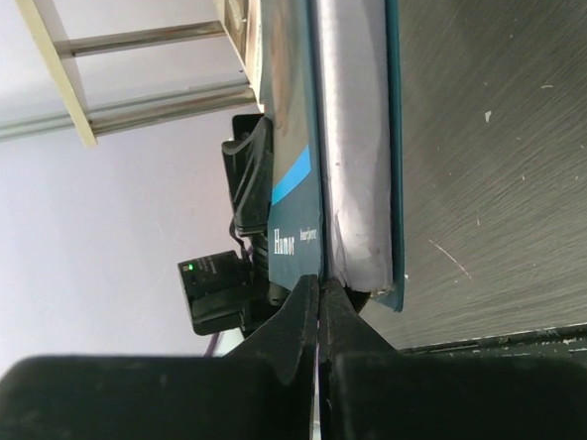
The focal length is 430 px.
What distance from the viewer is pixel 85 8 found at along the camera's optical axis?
0.765 m

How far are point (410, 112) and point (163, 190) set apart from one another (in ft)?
2.130

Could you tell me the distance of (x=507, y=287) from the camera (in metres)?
0.402

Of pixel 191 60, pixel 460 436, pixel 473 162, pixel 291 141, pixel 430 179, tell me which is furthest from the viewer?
pixel 191 60

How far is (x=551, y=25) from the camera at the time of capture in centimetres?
28.5

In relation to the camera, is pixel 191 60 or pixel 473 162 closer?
pixel 473 162

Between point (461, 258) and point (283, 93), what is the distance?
1.061 ft

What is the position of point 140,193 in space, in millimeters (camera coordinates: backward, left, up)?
(-958, 329, 56)

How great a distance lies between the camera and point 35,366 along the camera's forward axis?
0.035m

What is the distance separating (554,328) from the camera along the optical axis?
358mm

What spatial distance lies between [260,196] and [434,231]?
27.5 cm

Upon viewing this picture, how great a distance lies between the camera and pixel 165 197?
0.964 m

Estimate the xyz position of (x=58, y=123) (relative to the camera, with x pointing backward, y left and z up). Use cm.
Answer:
(-97.8, 51.2, 21.1)

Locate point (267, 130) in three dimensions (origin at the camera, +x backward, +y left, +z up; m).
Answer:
(-0.266, 0.015, 0.055)

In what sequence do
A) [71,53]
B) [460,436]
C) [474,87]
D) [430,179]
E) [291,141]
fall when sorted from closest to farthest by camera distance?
[460,436] → [291,141] → [474,87] → [430,179] → [71,53]

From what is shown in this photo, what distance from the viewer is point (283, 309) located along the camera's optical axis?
0.351ft

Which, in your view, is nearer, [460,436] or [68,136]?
[460,436]

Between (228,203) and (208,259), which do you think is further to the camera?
(228,203)

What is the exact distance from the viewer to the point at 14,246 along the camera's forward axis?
2.908 ft

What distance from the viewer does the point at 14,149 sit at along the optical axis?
0.948 meters

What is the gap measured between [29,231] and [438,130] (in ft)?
2.728

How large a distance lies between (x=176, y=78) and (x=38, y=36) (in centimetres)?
57.8

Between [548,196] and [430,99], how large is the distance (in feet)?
0.532
